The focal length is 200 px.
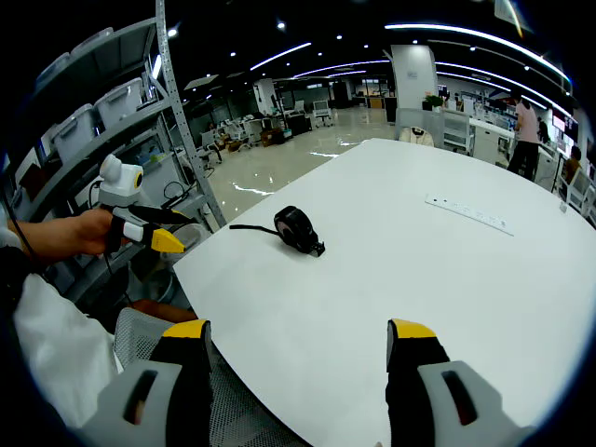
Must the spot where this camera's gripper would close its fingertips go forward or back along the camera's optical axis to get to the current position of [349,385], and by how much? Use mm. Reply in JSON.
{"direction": "forward", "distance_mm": 71}

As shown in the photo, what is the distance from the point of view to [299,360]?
0.786 ft

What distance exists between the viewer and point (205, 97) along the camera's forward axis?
15.107 feet

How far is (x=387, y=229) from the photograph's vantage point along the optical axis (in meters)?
0.416

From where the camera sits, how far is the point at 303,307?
31.2 cm

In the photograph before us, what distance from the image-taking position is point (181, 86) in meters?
3.468

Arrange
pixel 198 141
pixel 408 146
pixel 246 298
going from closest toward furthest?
pixel 246 298, pixel 408 146, pixel 198 141

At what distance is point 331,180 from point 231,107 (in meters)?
6.209

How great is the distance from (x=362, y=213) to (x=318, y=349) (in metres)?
0.342

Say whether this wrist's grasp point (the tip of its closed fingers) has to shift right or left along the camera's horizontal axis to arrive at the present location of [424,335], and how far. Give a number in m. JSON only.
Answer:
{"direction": "right", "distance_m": 0.063}

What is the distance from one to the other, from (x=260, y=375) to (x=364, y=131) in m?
4.953

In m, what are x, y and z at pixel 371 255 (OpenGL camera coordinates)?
(0.135, -0.050, -0.368)

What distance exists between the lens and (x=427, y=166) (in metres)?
0.644

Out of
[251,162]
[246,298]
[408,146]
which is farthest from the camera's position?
[251,162]

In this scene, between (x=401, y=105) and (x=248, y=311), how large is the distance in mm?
5922

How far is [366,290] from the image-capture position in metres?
0.312

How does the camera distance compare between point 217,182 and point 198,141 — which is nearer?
point 217,182

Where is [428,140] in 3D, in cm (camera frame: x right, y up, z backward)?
(98.3, 69.6, -118.2)

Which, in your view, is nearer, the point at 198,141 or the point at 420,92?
the point at 420,92

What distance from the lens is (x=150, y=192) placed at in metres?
0.829

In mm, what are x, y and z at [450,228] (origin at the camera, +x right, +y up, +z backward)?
(351, 3, -372)

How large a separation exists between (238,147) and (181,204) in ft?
14.885

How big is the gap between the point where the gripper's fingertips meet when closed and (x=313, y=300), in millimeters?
203

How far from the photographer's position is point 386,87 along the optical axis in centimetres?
466.8

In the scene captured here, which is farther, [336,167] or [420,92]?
[420,92]

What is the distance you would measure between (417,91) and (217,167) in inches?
214.65

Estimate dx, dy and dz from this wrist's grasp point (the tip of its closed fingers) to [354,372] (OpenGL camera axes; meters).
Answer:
(0.067, -0.131, -0.085)
